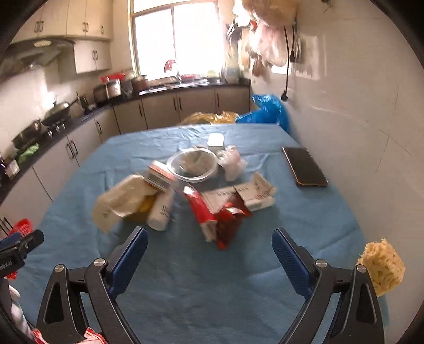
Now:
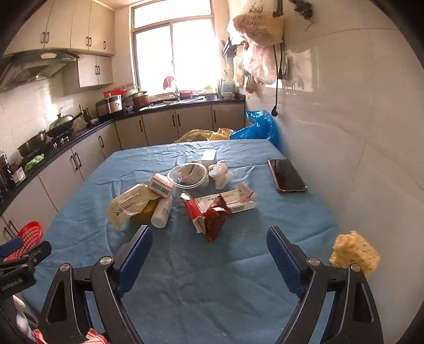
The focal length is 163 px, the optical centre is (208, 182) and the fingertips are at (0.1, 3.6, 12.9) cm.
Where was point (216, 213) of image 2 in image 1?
[233, 216]
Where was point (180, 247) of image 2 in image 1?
[183, 256]
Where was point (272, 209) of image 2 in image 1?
[292, 207]
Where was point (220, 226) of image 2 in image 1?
[235, 231]
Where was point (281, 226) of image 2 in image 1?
[303, 228]
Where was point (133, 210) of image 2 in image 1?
[126, 209]
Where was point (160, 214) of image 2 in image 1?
[158, 214]
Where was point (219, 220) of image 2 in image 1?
[234, 224]
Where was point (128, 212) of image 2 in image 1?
[120, 212]
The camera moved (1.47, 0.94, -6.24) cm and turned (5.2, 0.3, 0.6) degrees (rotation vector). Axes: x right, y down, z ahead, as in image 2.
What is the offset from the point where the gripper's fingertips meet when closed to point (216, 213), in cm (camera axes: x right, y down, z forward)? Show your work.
Same point in image 1: (233, 216)
Lens distortion: small
Without the rotation = (233, 216) rotated by (-5.2, -0.3, -0.6) degrees = (233, 231)
Disparity in y = 231 − 213 = 18 px
Pixels from centre = 231 − 182 = 49 px
Depth = (focal length × move down − pixels from centre × move ahead) / disparity = (163 × 0.94 − 49 × (-6.24)) / 18 = (153.22 − (-305.76)) / 18 = 458.98 / 18 = 25.5 cm
Right of the camera = (x − centre x) × depth / focal length = (216 − 208) × 25.5 / 163 = 1.3 cm
Down from the camera = (y − centre y) × depth / focal length = (213 − 182) × 25.5 / 163 = 4.8 cm
Offset = (right, down, depth) − fingertips = (1.3, 4.8, 25.5) − (0.1, 3.6, 12.9) = (1.2, 1.2, 12.6) cm
Is that point where the fingertips would close? no
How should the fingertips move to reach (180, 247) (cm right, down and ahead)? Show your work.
Same point in image 1: (183, 256)
Lens distortion: small
Without the rotation = (183, 256) rotated by (-5.2, -0.3, -0.6) degrees = (182, 275)
Disparity in y = 275 − 247 = 28 px
Pixels from centre = 275 − 182 = 93 px
Depth = (focal length × move down − pixels from centre × move ahead) / disparity = (163 × 0.94 − 93 × (-6.24)) / 28 = (153.22 − (-580.32)) / 28 = 733.54 / 28 = 26.2 cm
Right of the camera ≈ -5.0 cm
Down from the camera ≈ 11.0 cm
Offset = (right, down, depth) − fingertips = (-5.0, 11.0, 26.2) − (0.1, 3.6, 12.9) = (-5.1, 7.4, 13.3) cm
Is that point where the fingertips would close? no
